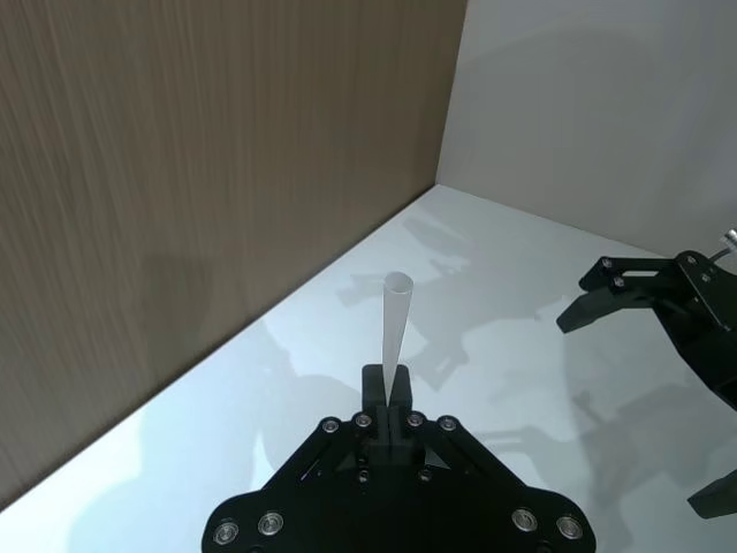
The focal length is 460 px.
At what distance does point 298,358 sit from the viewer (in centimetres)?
42.7

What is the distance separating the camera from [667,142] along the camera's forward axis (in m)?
0.578

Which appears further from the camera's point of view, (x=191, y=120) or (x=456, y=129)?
(x=456, y=129)

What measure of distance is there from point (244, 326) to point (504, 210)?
0.469m

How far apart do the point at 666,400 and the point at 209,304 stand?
0.428 meters

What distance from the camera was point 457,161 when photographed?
2.428 feet

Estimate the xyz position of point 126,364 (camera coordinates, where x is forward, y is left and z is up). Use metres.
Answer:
(0.337, 0.181, -0.064)

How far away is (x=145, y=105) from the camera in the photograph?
0.897 feet

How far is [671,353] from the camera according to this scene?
18.74 inches

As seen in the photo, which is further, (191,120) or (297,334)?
(297,334)

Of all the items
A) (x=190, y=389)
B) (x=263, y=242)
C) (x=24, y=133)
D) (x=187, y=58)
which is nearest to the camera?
(x=24, y=133)

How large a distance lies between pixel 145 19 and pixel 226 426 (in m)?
0.285

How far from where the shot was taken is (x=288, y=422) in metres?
0.369

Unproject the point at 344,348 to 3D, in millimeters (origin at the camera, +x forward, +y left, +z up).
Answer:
(443, 22, -68)

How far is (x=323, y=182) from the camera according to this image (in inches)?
18.77

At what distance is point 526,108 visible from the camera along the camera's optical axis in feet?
2.102

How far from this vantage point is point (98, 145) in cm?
25.8

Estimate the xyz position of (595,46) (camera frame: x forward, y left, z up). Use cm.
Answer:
(55.8, -28.4, 28.9)

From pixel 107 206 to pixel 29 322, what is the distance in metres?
0.080

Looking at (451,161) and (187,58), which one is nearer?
(187,58)

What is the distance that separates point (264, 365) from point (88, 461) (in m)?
0.150

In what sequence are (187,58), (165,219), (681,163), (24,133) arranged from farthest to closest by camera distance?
(681,163), (165,219), (187,58), (24,133)

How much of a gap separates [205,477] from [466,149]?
1.950 ft
